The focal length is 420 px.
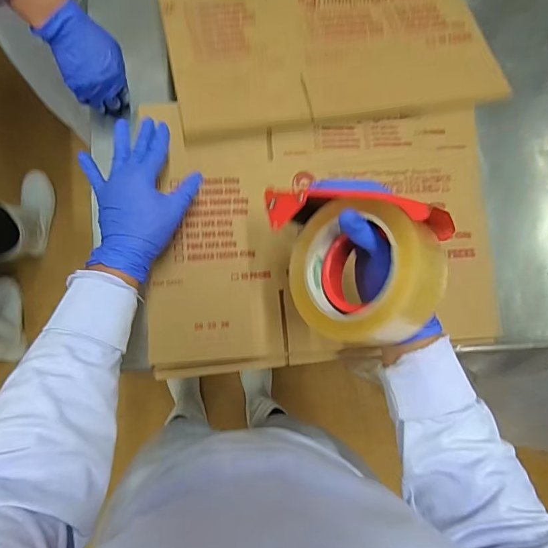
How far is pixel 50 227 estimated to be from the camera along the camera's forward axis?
1260 mm

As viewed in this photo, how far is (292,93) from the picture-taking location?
0.525 metres

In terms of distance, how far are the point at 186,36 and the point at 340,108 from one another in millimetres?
214

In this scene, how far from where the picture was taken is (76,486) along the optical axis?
11.73 inches

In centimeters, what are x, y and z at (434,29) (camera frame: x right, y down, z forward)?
(20.9, -32.0, 56.8)

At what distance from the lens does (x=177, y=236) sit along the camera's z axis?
0.485 metres

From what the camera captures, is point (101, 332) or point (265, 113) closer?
point (101, 332)

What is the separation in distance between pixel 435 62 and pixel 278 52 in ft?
0.658

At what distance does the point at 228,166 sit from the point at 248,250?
4.08 inches

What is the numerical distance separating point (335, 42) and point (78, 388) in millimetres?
519

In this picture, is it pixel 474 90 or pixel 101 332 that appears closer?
pixel 101 332

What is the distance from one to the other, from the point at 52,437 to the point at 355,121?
47.3 centimetres

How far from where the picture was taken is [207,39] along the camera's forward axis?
1.740 ft

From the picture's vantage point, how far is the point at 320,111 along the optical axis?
539 mm

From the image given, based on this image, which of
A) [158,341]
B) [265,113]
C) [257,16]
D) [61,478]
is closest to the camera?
[61,478]

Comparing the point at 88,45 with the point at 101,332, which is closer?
the point at 101,332

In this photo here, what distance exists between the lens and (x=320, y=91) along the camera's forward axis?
54.2 centimetres

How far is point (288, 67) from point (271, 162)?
0.133 meters

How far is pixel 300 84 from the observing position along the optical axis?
531mm

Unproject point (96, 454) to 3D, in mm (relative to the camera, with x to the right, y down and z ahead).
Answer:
(-138, 140, 317)

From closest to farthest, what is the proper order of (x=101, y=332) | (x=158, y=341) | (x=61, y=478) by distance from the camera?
1. (x=61, y=478)
2. (x=101, y=332)
3. (x=158, y=341)

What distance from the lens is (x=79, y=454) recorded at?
12.03 inches

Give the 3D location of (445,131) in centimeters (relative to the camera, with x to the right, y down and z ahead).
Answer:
(21.3, -17.8, 54.0)
